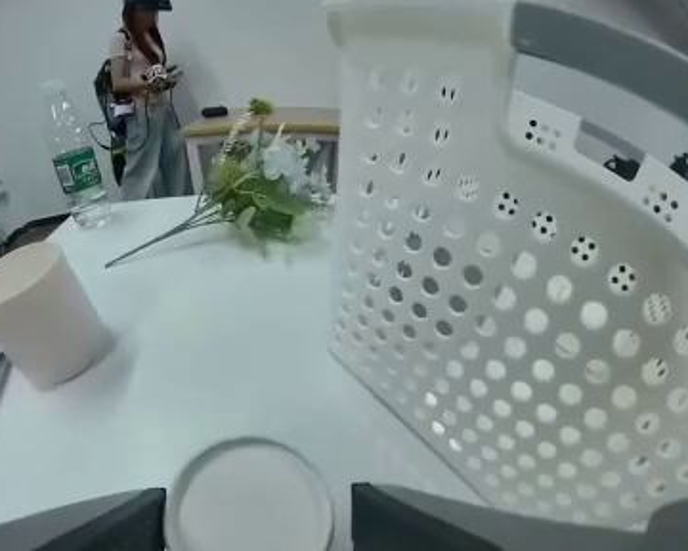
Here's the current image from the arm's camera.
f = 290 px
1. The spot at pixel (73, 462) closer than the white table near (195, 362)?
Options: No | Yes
Yes
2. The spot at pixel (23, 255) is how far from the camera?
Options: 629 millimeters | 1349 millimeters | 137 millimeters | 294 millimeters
137 millimeters
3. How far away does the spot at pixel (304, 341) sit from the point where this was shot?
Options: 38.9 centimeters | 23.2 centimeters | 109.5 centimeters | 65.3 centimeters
23.2 centimeters
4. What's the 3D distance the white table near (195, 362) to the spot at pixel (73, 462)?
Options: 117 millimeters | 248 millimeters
117 millimeters
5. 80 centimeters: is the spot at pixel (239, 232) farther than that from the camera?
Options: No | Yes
No
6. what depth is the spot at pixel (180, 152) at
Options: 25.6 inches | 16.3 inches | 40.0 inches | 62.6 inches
62.6 inches
